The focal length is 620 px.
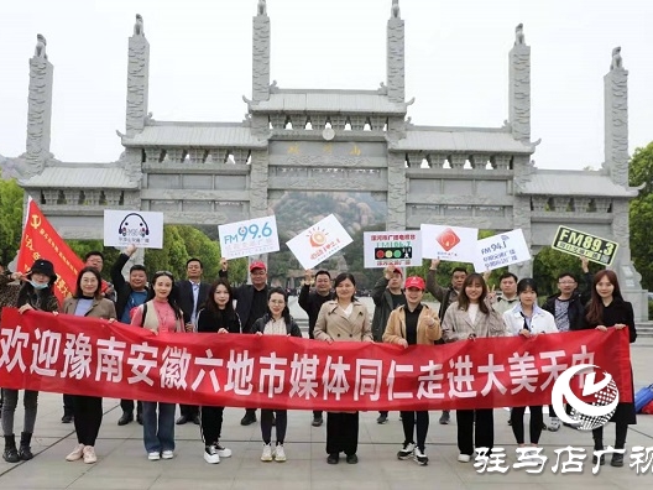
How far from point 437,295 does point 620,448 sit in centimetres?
250

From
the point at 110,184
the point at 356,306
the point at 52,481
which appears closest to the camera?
the point at 52,481

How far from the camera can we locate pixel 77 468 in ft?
17.1

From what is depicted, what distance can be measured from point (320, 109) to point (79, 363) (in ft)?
54.0

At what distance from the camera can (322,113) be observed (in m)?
21.2

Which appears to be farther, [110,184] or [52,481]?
[110,184]

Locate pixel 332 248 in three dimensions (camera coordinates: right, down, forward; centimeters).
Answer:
(7, 4, 785)

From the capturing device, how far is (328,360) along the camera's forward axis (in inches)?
221

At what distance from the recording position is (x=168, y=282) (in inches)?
222

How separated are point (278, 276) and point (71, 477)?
63723mm

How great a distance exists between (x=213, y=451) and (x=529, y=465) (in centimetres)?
277

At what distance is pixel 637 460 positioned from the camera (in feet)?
17.9

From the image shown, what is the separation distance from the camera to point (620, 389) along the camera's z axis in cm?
560

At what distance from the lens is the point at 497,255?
28.7ft

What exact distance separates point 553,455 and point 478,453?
0.92 meters

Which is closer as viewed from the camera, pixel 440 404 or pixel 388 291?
pixel 440 404

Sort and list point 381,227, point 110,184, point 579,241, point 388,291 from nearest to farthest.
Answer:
1. point 388,291
2. point 579,241
3. point 110,184
4. point 381,227

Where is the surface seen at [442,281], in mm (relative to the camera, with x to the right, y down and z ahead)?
(8536, 2695, 46007)

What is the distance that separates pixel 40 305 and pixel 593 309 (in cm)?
514

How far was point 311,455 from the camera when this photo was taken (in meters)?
5.75

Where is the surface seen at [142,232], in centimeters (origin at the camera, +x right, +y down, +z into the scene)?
(-274, -19, 927)

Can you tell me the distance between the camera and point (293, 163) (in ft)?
69.2

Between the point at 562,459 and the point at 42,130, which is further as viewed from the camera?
the point at 42,130
